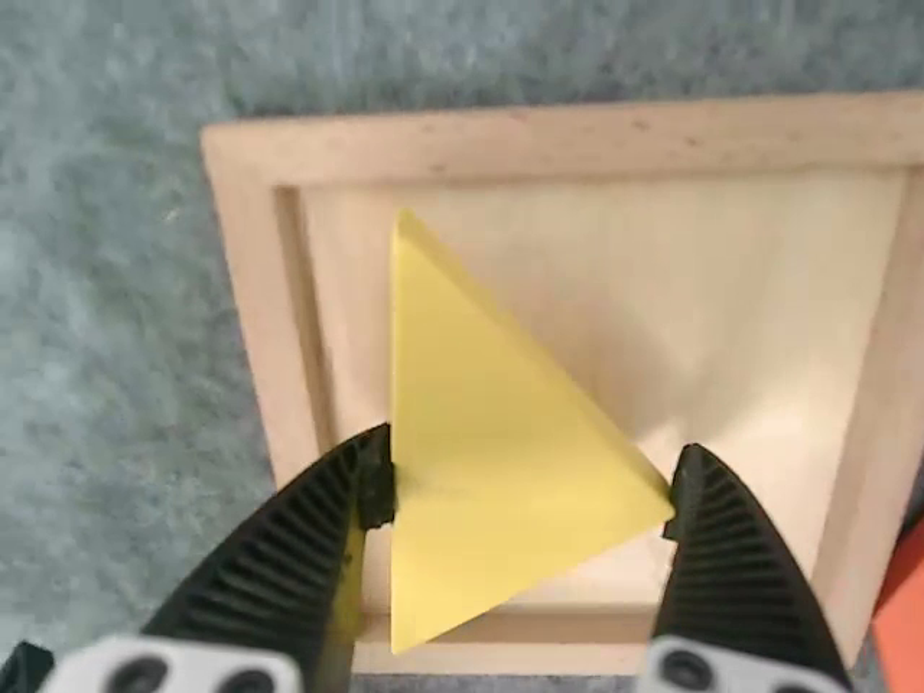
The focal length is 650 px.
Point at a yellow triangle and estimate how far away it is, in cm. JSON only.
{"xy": [478, 464], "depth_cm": 11.0}
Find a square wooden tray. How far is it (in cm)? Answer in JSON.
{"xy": [247, 288], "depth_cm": 11.1}
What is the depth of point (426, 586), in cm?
12.5
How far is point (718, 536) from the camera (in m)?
0.097
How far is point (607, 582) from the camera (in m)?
0.146
